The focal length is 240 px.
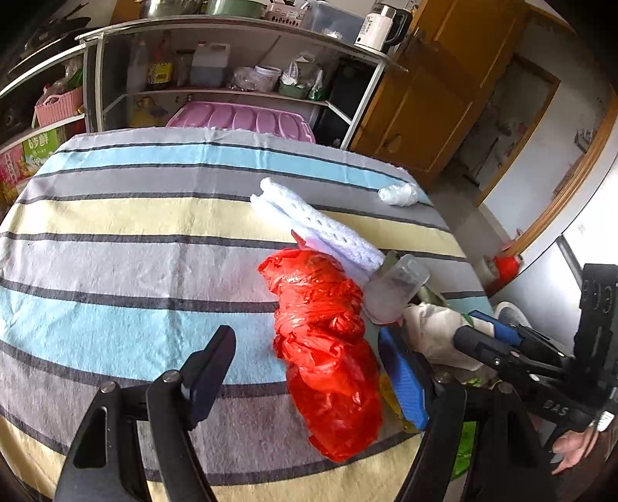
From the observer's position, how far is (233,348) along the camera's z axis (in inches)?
4.15

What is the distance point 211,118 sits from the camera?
27.38 inches

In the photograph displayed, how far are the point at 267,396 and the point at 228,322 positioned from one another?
0.162ft

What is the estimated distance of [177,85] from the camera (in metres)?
0.699

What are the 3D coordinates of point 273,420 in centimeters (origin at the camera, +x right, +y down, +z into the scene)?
(-1.7, 8.4, 10.8)

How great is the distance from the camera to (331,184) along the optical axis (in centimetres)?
26.0

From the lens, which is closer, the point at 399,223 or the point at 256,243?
the point at 256,243

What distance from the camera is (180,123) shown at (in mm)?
624

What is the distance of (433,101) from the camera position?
2.959 ft

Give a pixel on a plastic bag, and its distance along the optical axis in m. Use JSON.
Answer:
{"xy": [324, 347], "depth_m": 0.085}

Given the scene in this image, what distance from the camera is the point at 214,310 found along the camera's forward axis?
136mm

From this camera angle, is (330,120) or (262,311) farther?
(330,120)

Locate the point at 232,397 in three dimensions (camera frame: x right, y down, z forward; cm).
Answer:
(-3.9, 7.1, 10.9)

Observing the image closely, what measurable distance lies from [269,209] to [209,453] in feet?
0.534

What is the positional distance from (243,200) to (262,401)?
161 mm

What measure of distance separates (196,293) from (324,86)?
125.0 cm

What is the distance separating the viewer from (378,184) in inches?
11.84

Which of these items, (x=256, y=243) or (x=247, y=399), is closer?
(x=247, y=399)
